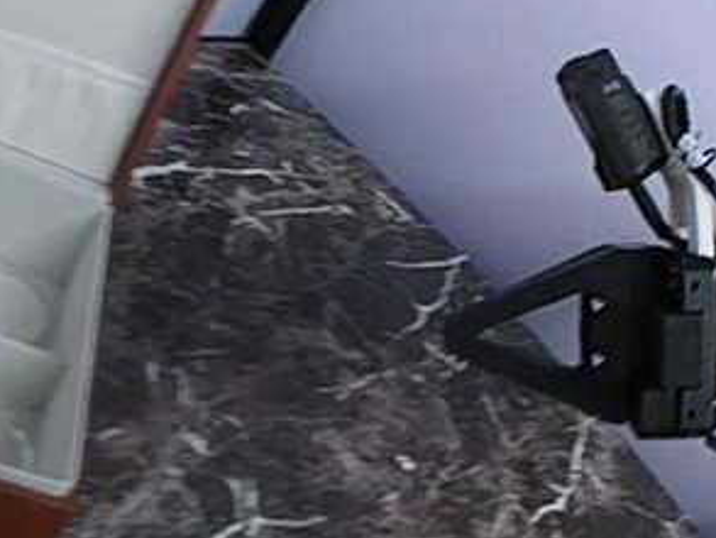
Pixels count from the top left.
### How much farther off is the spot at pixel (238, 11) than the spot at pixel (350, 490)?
38 cm

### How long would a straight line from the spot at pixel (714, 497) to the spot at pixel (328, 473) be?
47 cm

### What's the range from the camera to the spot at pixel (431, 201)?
83 cm

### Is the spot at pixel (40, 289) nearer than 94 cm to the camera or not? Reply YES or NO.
YES

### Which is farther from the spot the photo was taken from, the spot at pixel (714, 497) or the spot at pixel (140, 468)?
the spot at pixel (714, 497)

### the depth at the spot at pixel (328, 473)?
44 cm

